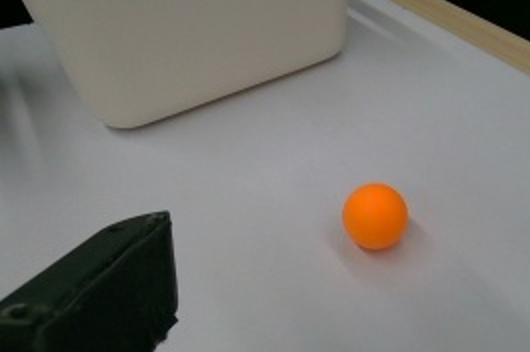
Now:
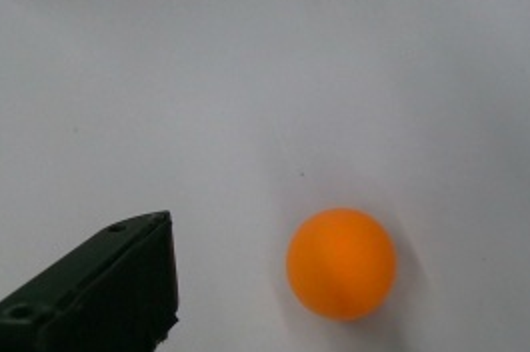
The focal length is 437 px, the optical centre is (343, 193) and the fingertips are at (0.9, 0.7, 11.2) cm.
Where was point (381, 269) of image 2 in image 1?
[397, 214]
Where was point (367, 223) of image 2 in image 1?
[389, 190]
